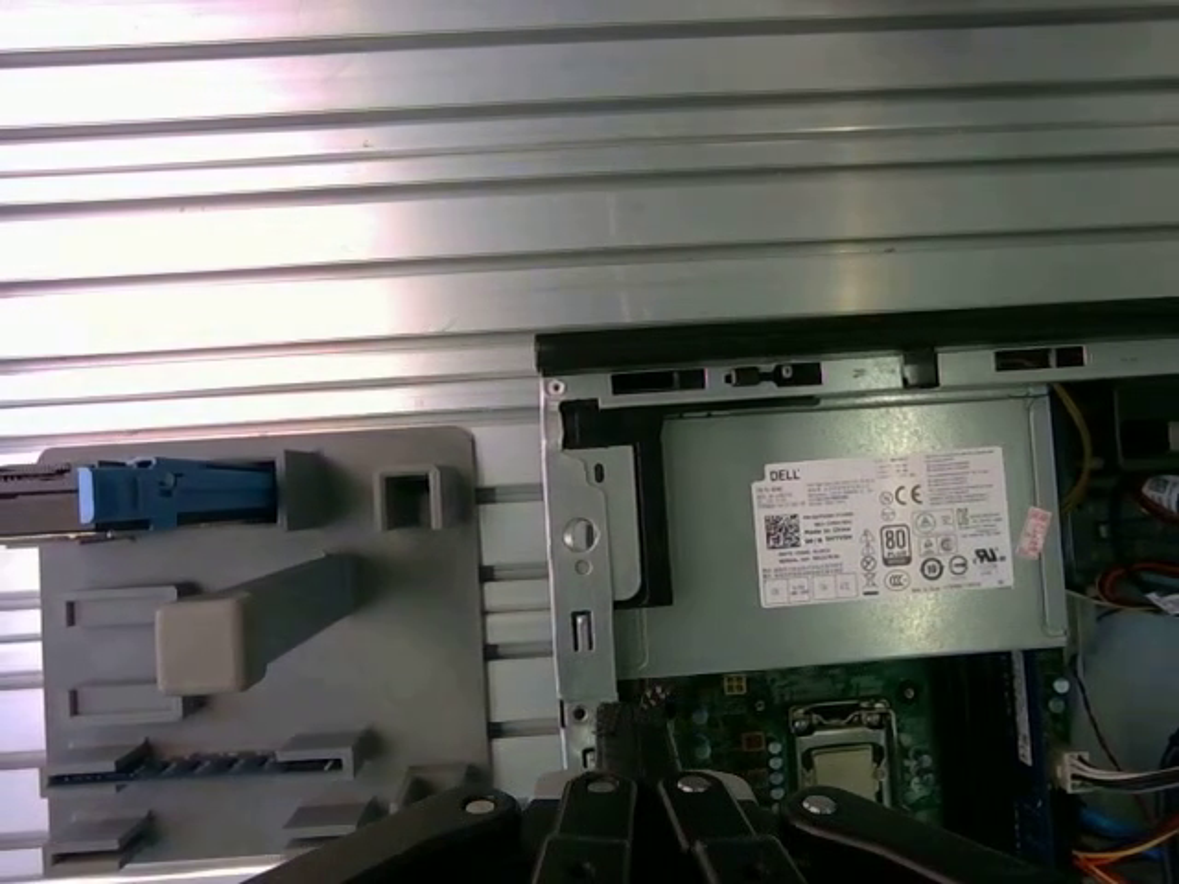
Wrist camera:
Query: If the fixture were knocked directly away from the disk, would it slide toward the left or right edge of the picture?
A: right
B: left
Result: A
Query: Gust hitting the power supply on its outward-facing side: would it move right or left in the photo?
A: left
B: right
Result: A
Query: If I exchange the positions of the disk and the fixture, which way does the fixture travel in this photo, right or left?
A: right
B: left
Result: B
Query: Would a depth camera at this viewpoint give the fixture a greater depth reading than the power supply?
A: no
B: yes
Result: B
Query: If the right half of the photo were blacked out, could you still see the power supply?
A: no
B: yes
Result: A
